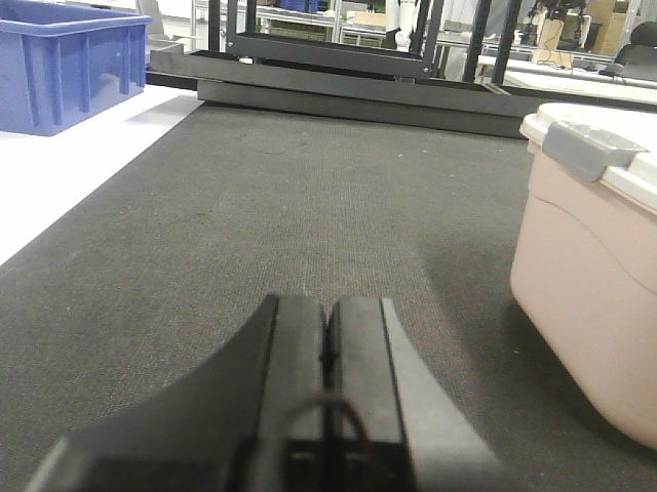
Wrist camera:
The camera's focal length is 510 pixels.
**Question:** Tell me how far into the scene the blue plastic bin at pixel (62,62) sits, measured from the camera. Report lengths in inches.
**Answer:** 30.0 inches or so.

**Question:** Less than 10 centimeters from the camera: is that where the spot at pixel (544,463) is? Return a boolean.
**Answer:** false

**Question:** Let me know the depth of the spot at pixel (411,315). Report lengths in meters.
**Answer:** Maybe 0.387 meters.

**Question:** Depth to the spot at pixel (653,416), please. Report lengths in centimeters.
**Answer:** Depth: 26.8 centimeters.

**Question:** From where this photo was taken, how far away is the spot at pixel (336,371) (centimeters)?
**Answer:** Around 8.5 centimeters.

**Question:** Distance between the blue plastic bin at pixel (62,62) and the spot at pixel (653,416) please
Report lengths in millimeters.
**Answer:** They're about 821 millimeters apart.

